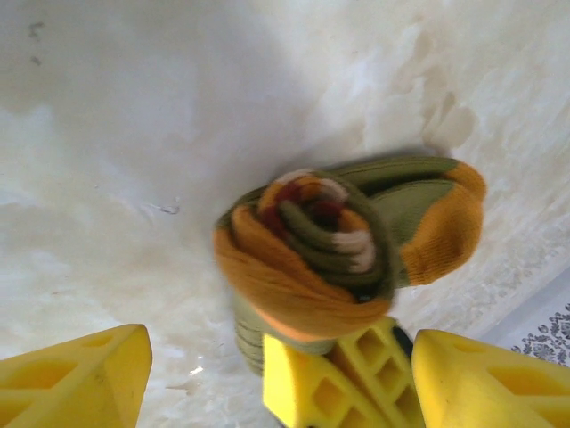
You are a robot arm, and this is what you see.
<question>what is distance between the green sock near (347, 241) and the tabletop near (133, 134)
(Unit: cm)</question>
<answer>around 6.6 cm</answer>
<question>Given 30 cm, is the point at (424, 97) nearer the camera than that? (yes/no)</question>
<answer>yes</answer>
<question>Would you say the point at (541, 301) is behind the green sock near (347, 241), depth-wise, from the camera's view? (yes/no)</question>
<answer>yes</answer>
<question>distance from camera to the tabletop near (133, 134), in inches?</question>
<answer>around 3.6 in</answer>
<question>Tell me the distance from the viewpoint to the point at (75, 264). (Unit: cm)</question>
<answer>around 10.9 cm</answer>
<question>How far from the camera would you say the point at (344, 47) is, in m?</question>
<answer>around 0.105 m</answer>
